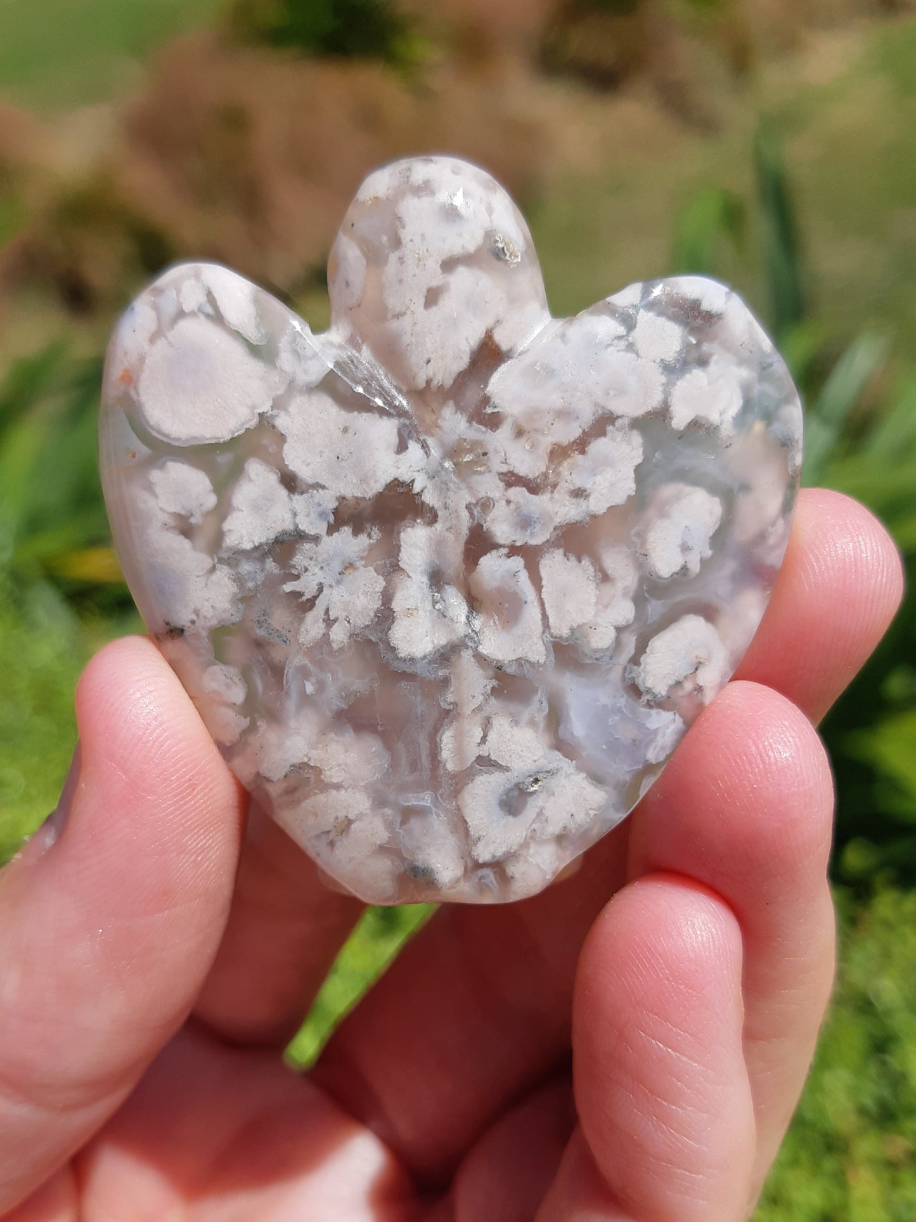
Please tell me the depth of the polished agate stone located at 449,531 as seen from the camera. 5.5 inches.
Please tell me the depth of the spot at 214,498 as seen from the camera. 5.5 inches.
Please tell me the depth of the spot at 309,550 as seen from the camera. 5.5 inches.
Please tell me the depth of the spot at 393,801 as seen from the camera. 5.5 inches.
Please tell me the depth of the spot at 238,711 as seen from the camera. 5.6 inches.
